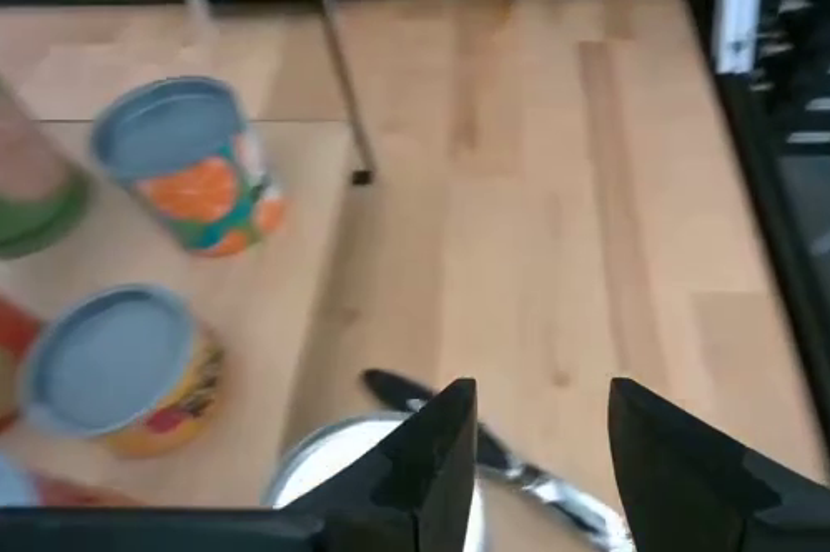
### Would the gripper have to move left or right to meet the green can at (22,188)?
Left.

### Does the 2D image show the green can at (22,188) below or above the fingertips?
Above.

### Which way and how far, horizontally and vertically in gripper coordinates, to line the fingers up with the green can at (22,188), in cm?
Left by 23.7 cm and up by 2.0 cm.

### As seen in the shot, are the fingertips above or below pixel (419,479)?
Above.

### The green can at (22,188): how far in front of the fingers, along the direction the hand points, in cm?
16.3 cm.

